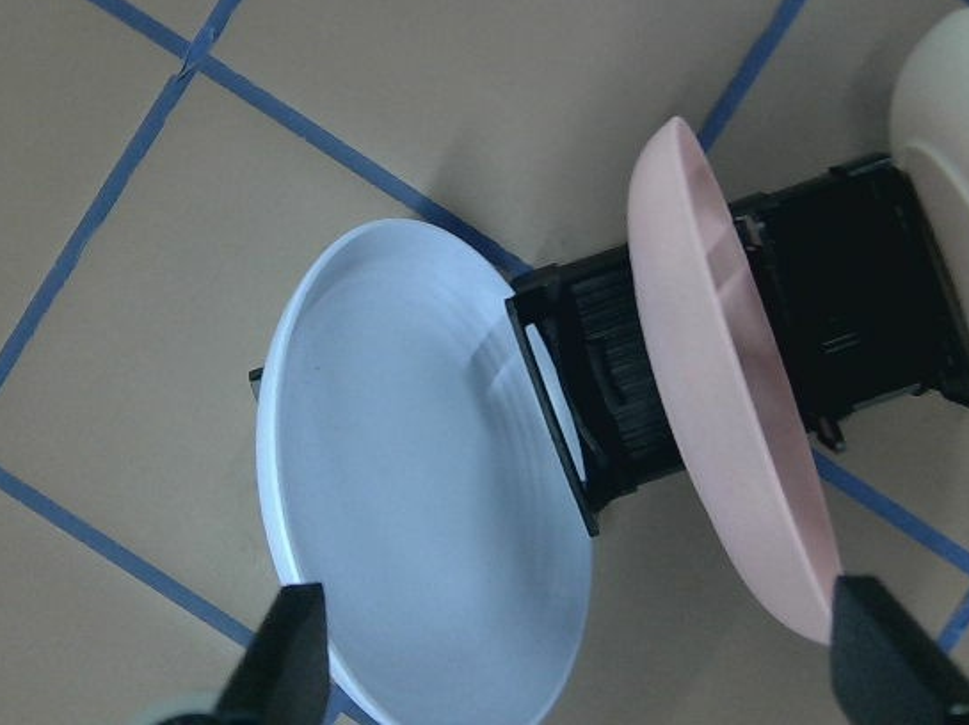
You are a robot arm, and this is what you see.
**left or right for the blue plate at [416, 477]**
left

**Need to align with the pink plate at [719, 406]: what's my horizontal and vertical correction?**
right by 48mm / up by 18mm

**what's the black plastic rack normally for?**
Holding dishes upright

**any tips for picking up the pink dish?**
Pinch the rim gently, lift straight out

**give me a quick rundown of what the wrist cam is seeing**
Several pieces of dishware are propped up on edge around a black plastic rack, on a beige surface marked with crossing lines of blue tape. A pale blue-white plate and a pink dish are in clear view, and a whitish rounded item is cut off at the right edge. Dark, blurry gripper fingers show at the bottom corners.

